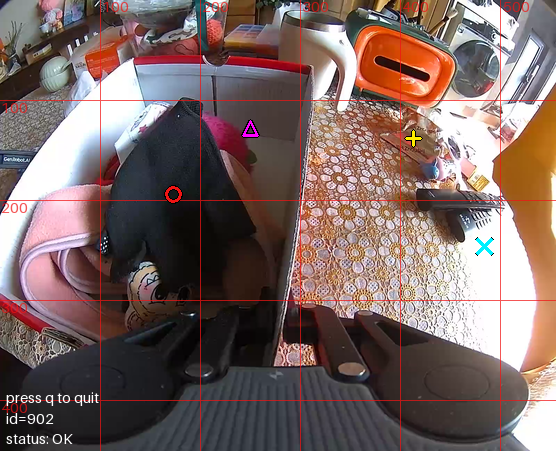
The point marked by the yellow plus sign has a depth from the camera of 31.1 cm.
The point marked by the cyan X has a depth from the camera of 25.7 cm.
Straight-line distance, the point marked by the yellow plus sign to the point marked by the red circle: 31.9 cm.
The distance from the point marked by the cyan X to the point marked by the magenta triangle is 33.3 cm.
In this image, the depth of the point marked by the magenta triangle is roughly 29.0 cm.
